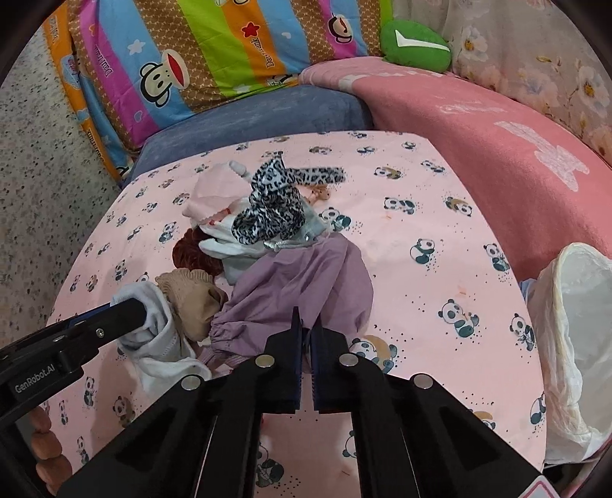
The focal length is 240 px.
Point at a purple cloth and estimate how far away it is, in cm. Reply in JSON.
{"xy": [324, 277], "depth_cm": 13.1}
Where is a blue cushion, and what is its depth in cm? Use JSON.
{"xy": [296, 109], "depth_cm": 56.2}
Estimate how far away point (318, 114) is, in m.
0.563
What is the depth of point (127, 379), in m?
0.152
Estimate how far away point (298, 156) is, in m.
0.330
